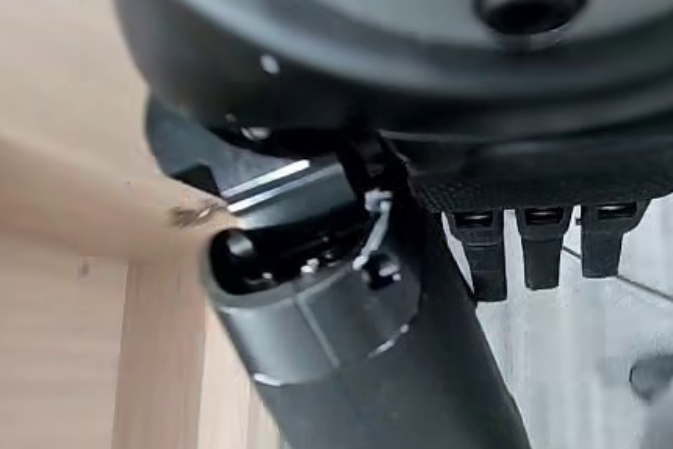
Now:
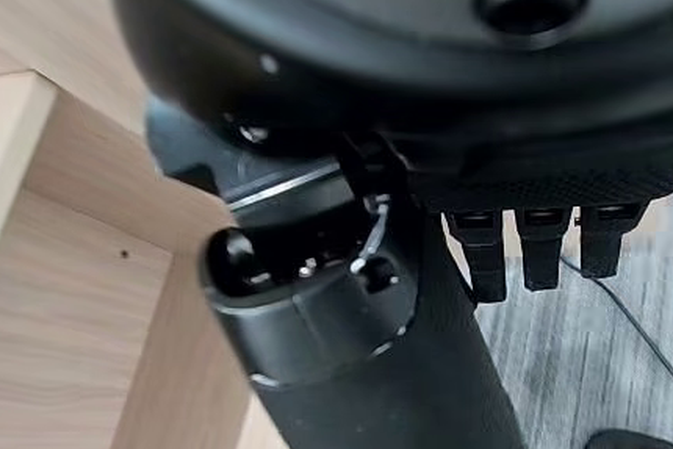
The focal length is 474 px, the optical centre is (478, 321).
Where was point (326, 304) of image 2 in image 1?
on the gripper
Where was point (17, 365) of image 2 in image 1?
[16, 365]
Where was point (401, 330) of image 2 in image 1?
on the gripper
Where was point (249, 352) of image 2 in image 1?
on the gripper
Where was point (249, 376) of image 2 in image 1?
on the gripper
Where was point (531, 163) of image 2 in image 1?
on the gripper
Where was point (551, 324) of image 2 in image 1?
hidden
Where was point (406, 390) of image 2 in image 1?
on the gripper
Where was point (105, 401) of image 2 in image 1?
[97, 389]
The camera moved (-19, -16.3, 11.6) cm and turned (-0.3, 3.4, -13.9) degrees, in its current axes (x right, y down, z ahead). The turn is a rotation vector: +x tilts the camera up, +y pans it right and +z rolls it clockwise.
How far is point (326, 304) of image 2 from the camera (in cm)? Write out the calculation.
In image 1: it moves with the camera, so can't triangulate
Estimated depth ≈ 6.3 cm
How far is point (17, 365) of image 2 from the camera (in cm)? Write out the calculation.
In image 1: (16, 365)
Lens distortion: small
With the camera's turn undone = (16, 365) rotated by (0.3, -3.4, 13.9) degrees = (-39, 242)
Parallax in y = 242 - 365 = -123 px
Pixels from centre = 242 - 321 = -79 px
Depth = (focal length * move down - pixels from centre * move ahead) / parallax = (474 * (-16.3) - (-79) * 11.6) / (-123) = (-7726.2 - (-916.4)) / (-123) = -6809.8 / (-123) = 55.4 cm
